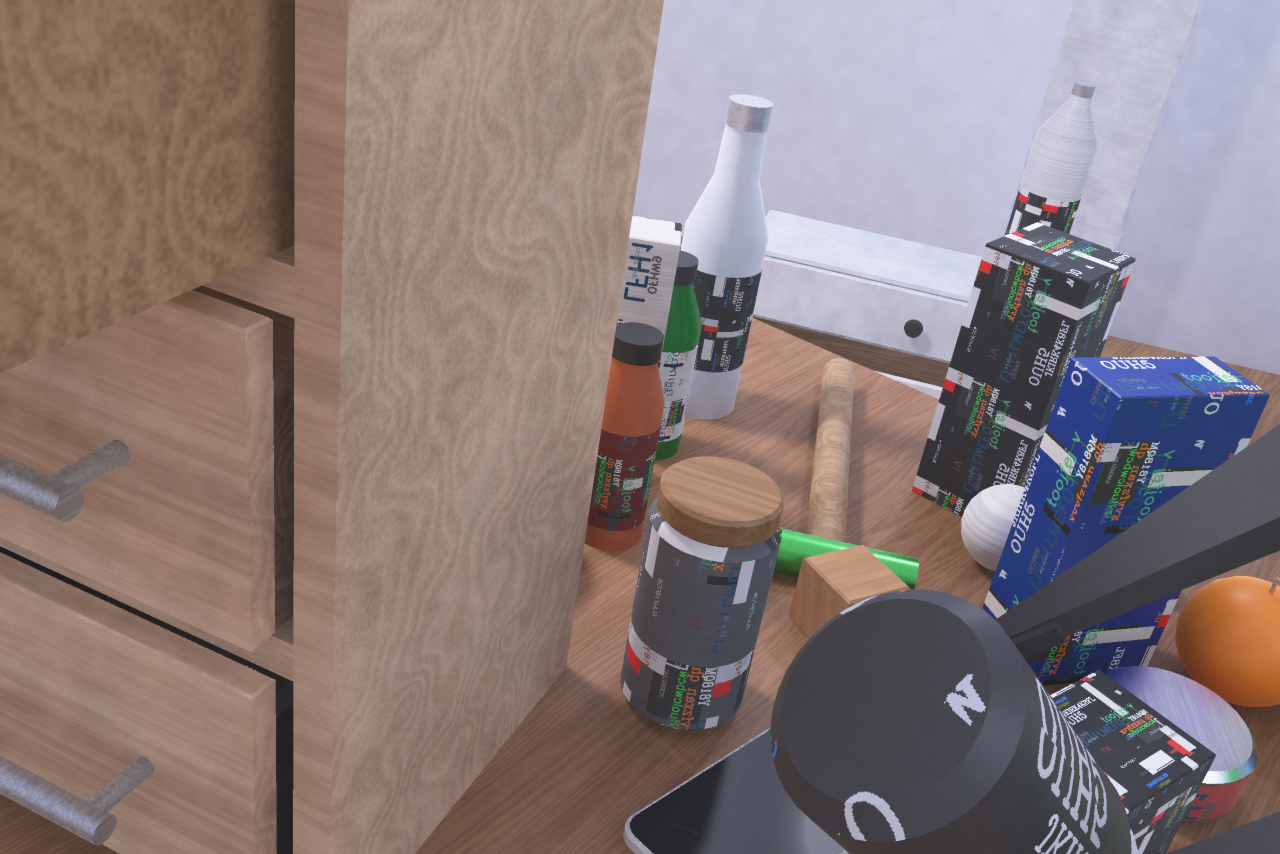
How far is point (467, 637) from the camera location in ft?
1.660

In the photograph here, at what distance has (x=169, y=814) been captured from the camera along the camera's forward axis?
0.461 metres

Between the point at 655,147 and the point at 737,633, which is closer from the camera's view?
the point at 737,633

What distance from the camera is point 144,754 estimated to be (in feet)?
1.482

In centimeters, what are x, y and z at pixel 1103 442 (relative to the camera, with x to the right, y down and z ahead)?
(23.0, 0.8, 60.4)

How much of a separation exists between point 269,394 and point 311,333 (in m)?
0.028

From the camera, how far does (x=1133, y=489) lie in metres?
0.628

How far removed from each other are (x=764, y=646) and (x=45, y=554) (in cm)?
39.0

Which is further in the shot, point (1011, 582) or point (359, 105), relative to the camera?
point (1011, 582)

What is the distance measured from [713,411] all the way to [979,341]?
20.7 cm

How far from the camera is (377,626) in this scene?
16.75 inches

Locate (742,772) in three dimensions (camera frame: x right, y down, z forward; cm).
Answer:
(5.0, 16.7, 58.9)

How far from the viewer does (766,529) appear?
1.854ft

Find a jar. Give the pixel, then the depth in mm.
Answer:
(701, 591), 570 mm

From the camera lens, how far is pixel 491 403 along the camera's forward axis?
1.486ft

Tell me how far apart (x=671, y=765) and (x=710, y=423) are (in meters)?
0.351

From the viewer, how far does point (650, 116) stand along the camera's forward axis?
10.472 feet

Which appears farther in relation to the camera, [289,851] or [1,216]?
[289,851]
